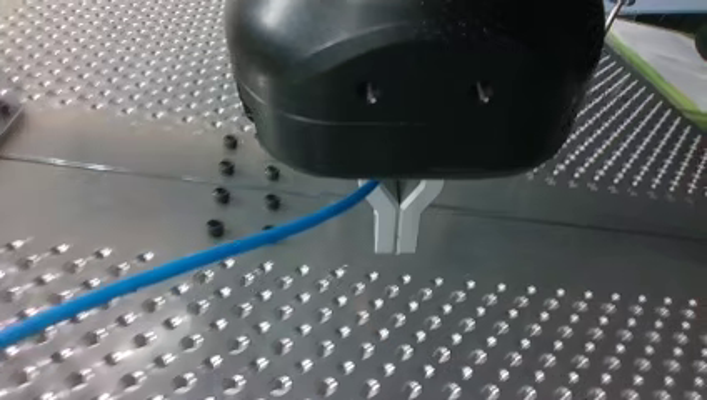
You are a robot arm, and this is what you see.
Input: Give the 3D distance separating the spot at <320, 314> and the spot at <489, 257>.
Output: Estimated: 4.9 inches.
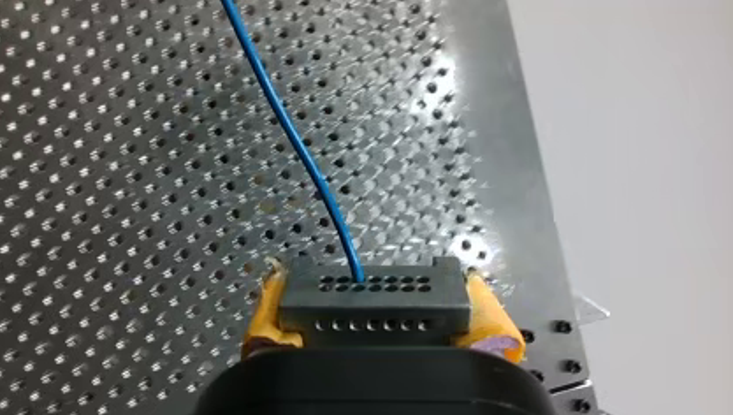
Input: Give the 3D distance separating the spot at <514, 101> and the spot at <71, 148>.
Output: Estimated: 12.5 inches.
